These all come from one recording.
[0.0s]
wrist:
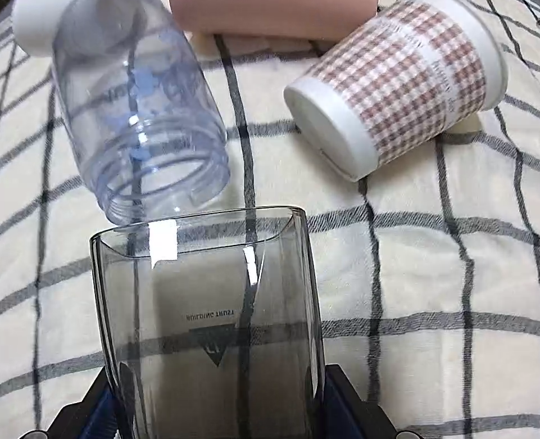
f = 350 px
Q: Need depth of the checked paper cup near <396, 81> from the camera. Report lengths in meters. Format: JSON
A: {"answer_m": 0.123}
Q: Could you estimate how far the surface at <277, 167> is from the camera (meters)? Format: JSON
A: {"answer_m": 0.172}
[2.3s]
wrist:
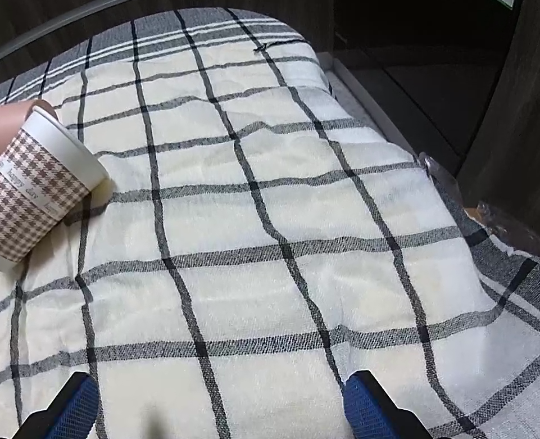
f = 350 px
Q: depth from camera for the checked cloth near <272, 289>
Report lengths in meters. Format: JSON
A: {"answer_m": 0.169}
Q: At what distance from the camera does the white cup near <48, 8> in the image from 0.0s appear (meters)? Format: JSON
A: {"answer_m": 0.154}
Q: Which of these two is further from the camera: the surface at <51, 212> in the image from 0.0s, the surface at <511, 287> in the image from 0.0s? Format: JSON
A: {"answer": "surface at <51, 212> in the image from 0.0s"}
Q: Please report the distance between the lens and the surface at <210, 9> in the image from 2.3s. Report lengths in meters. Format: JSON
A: {"answer_m": 0.392}
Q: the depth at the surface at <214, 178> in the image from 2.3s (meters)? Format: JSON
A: {"answer_m": 0.213}
